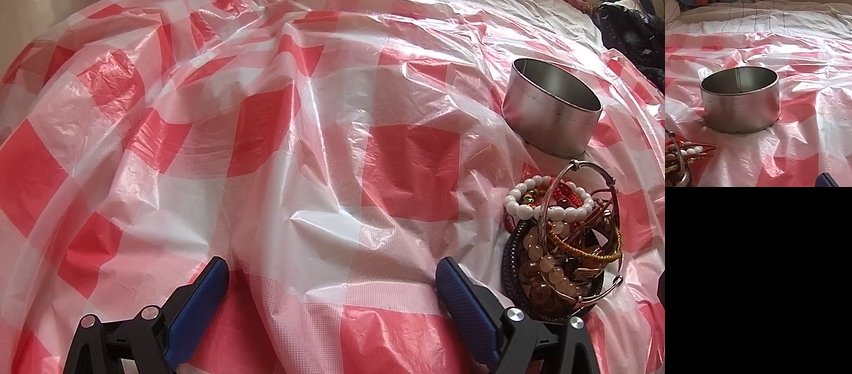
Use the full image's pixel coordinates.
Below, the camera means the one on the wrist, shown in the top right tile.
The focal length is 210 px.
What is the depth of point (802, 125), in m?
0.23
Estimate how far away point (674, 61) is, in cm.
36.5
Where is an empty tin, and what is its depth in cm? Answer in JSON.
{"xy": [740, 101], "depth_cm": 21.9}
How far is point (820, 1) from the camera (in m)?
0.92
